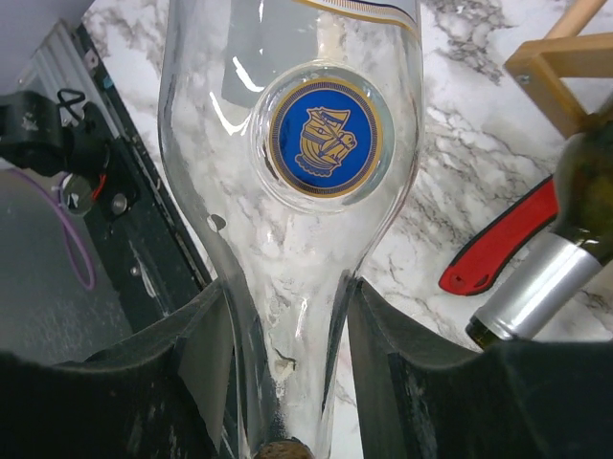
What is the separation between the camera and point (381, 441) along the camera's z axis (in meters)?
0.080

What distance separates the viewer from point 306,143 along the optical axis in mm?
92

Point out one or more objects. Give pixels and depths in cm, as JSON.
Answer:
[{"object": "silver capsule", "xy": [546, 277], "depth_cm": 18.4}]

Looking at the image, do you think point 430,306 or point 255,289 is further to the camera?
point 430,306

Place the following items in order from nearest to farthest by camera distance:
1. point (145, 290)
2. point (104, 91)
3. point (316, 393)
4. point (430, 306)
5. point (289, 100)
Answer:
point (289, 100) → point (316, 393) → point (430, 306) → point (145, 290) → point (104, 91)

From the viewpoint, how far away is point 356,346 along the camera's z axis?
11.6 centimetres

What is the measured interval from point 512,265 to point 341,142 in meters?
0.302

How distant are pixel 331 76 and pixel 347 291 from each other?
0.197 ft

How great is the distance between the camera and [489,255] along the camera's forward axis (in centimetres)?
32.5

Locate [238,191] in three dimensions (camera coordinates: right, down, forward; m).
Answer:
(-0.018, -0.011, 0.098)

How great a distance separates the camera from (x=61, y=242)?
58.7 centimetres

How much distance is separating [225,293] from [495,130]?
0.328 metres

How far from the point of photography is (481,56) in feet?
1.185

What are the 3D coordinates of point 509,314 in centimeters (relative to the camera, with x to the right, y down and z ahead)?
(10.1, 4.2, 18.9)

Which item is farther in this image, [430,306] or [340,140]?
[430,306]

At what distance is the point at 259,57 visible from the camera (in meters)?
0.091

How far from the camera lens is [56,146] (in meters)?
0.455

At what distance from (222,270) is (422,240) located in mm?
292
